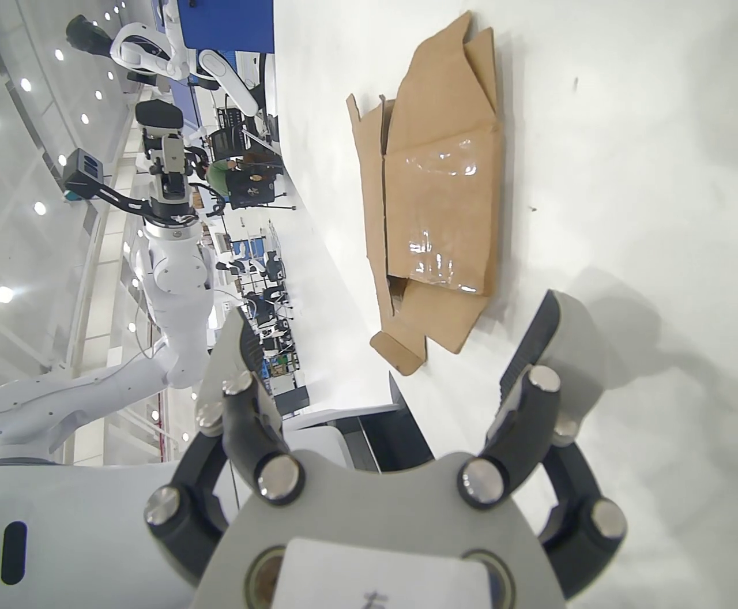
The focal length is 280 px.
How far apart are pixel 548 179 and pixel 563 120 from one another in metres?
0.022

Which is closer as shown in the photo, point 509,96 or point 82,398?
point 509,96

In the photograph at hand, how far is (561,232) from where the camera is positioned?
0.115 m

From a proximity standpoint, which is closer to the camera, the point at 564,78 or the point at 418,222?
the point at 564,78

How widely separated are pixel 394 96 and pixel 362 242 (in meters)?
0.134

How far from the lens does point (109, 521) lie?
0.324 metres

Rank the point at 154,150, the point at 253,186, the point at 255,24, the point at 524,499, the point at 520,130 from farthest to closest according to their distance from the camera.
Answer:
the point at 253,186 → the point at 255,24 → the point at 154,150 → the point at 524,499 → the point at 520,130

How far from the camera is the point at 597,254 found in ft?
0.342

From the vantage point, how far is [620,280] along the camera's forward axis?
0.099 metres

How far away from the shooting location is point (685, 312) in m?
0.084

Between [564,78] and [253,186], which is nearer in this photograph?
[564,78]

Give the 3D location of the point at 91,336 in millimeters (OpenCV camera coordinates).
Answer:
(-5242, 841, 4686)

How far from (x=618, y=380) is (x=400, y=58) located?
0.218 meters

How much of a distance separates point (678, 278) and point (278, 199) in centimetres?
449.8

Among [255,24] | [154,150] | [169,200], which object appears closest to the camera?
[154,150]

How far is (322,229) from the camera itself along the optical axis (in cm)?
40.9

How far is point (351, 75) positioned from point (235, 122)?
4377mm

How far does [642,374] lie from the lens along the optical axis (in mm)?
98

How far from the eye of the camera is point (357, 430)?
2.373 feet

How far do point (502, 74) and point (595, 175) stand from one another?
0.210 ft

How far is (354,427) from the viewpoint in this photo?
28.56 inches

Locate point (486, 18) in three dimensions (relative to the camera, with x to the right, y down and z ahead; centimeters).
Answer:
(5.1, -12.6, 12.1)

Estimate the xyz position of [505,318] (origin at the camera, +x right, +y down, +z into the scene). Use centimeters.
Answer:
(7.0, 1.4, 14.9)
